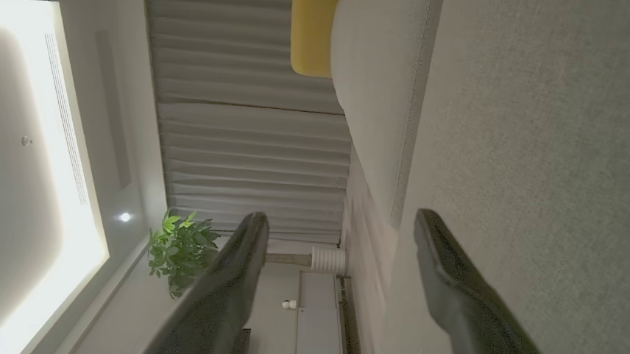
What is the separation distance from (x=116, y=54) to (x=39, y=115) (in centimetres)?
128.1

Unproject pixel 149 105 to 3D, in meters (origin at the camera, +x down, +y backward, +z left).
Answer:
(-0.729, -3.852, 1.700)

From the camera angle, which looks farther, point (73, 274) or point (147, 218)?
point (147, 218)

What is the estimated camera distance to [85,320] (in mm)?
3132

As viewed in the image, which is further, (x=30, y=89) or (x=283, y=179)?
(x=283, y=179)

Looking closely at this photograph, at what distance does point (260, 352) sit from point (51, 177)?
2090 millimetres

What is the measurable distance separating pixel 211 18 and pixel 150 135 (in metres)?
1.36

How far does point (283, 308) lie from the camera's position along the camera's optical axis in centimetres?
341.5

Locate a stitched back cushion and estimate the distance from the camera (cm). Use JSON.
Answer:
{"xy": [380, 83], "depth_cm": 72.1}

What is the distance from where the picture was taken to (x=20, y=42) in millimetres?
2429

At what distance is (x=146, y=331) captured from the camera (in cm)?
308.6

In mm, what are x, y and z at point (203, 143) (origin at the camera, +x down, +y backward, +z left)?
(-363, -4037, 1206)

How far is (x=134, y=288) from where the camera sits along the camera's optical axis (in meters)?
3.56

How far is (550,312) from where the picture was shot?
0.537 ft

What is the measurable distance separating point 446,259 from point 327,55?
2932 mm

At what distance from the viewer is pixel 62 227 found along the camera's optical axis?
9.558 ft

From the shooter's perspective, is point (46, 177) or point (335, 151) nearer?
point (46, 177)

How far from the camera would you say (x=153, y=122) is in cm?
391.7
